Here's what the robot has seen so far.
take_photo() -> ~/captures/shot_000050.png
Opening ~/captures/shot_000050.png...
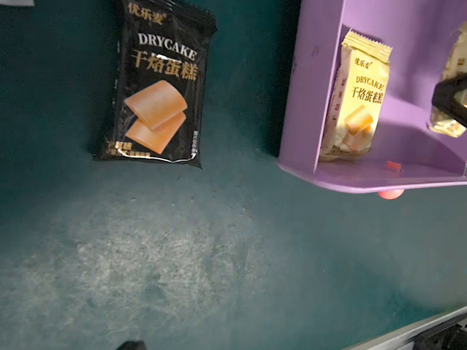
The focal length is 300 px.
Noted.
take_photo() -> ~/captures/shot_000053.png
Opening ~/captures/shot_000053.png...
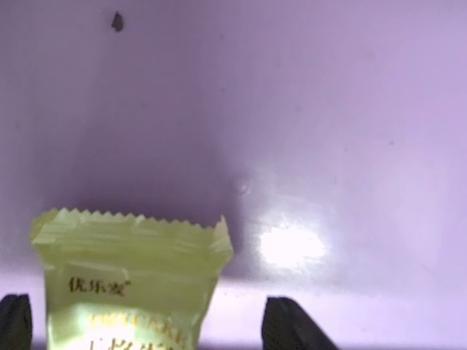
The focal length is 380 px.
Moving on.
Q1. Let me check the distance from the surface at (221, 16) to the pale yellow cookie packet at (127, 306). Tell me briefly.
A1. Estimated: 7.8 cm.

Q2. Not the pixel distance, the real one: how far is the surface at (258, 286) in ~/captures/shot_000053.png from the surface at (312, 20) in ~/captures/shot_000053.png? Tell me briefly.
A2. roughly 7.6 cm

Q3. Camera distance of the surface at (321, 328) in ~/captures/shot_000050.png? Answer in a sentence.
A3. It's 26.1 cm away.

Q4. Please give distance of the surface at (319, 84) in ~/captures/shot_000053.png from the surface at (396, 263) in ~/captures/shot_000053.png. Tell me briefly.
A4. Just about 5.9 cm.

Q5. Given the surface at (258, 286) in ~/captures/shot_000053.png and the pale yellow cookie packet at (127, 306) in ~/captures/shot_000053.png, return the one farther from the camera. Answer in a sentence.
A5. I think the surface at (258, 286) in ~/captures/shot_000053.png.

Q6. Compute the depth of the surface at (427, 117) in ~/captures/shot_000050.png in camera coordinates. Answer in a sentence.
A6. Its depth is about 27.6 cm.

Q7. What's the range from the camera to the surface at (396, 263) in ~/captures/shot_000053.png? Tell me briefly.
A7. Roughly 13.6 cm.

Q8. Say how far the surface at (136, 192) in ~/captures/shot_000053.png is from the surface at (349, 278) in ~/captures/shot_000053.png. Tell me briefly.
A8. 7.1 cm

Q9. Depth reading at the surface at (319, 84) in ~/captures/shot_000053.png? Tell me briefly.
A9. About 11.3 cm from the camera.

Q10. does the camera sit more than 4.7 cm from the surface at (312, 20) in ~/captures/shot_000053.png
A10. yes

